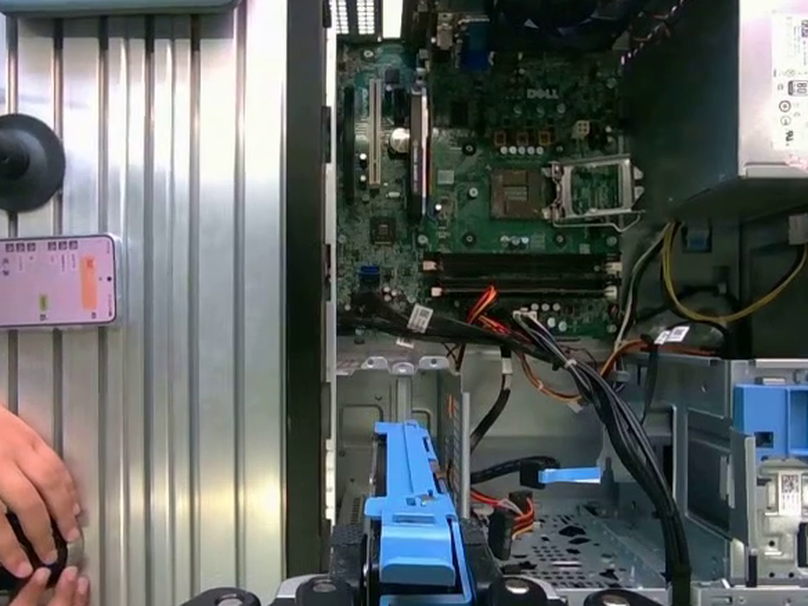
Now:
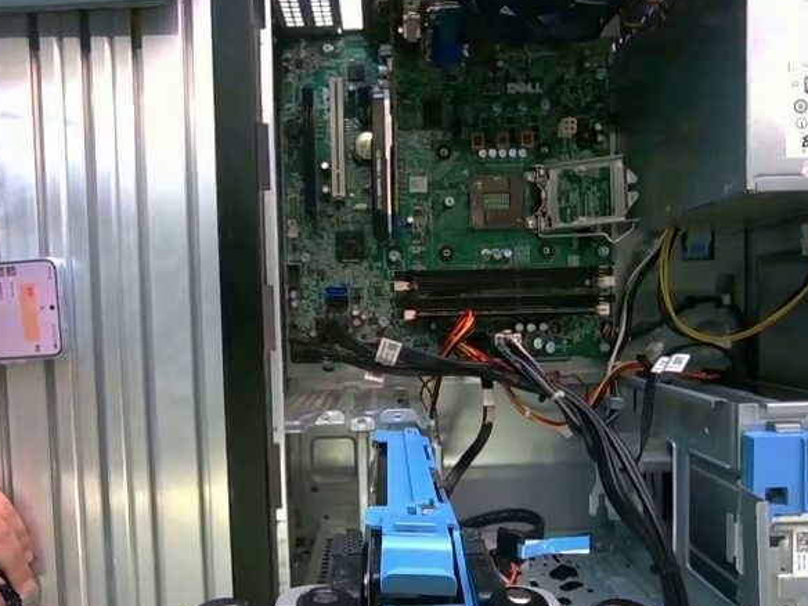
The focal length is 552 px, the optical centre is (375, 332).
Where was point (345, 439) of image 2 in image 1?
[371, 407]
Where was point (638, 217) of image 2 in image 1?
[643, 209]
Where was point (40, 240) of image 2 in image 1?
[100, 218]
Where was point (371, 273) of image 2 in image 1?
[401, 255]
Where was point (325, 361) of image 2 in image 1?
[359, 332]
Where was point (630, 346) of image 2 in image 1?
[634, 329]
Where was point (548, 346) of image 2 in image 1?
[560, 325]
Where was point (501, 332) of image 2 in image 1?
[518, 310]
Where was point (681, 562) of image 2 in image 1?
[680, 509]
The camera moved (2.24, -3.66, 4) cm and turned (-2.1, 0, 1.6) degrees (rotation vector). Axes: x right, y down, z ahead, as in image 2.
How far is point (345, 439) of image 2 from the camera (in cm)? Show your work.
In image 1: (371, 407)
Lens distortion: small
With the camera's turn undone = (371, 407) rotated by (2.1, 0, -1.6) degrees = (373, 387)
Disparity in y = 387 − 439 = -52 px
Pixels from centre = 387 − 332 = 55 px
Depth = (focal length × move down − pixels from centre × move ahead) ÷ disparity = (552 × (-3.66) − 55 × 4) ÷ (-52) = (-2020.32 − 220) ÷ (-52) = -2240.32 ÷ (-52) = 43.1 cm
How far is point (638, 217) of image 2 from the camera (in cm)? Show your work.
In image 1: (643, 209)
Lens distortion: small
With the camera's turn undone = (643, 209) rotated by (2.1, 0, -1.6) degrees = (642, 180)
Disparity in y = 180 − 217 = -37 px
Pixels from centre = 180 − 332 = -152 px
Depth = (focal length × move down − pixels from centre × move ahead) ÷ disparity = (552 × (-3.66) − (-152) × 4) ÷ (-37) = (-2020.32 − (-608)) ÷ (-37) = -1412.32 ÷ (-37) = 38.2 cm
